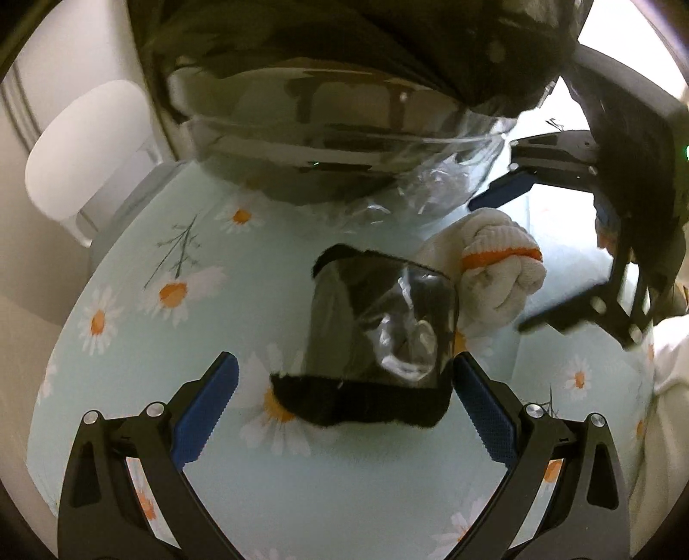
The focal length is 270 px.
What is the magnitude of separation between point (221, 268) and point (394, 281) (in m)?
0.11

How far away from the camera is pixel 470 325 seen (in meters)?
0.14

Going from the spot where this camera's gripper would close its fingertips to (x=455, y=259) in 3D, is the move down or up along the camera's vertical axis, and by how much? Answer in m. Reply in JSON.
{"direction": "up", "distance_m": 0.047}

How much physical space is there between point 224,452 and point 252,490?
2.4cm

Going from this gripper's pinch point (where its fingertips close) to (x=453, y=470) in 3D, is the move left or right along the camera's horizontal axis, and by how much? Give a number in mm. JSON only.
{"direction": "right", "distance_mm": 57}

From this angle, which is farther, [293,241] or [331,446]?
[293,241]

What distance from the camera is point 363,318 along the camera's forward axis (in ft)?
0.30

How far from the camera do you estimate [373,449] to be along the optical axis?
109 mm

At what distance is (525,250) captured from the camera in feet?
0.37

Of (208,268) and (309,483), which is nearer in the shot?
(309,483)

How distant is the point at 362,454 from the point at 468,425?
58mm

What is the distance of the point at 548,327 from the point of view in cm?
14.4

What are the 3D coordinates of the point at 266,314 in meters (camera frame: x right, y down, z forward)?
(-0.041, 0.018, 0.138)

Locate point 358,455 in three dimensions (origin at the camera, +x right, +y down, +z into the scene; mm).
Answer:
(7, 84, 108)

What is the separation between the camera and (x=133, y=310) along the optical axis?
13.0 cm

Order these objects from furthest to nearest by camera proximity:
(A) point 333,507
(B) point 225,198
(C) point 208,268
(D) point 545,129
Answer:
(D) point 545,129, (B) point 225,198, (C) point 208,268, (A) point 333,507

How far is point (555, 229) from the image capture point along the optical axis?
7.53 inches

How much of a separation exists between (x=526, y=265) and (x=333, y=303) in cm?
9.8

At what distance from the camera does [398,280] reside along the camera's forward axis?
9.6 centimetres

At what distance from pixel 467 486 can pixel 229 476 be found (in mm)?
124

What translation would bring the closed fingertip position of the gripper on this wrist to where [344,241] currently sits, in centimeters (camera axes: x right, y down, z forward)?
(0.1, -5.8, 3.2)

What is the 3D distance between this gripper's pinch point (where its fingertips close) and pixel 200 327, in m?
0.08

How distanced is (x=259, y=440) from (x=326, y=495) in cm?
4.3

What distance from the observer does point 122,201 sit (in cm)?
56.8

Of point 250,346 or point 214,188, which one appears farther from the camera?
point 214,188

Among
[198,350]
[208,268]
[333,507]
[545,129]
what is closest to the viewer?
[333,507]

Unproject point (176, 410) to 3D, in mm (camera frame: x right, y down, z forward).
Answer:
(-53, 41, 65)
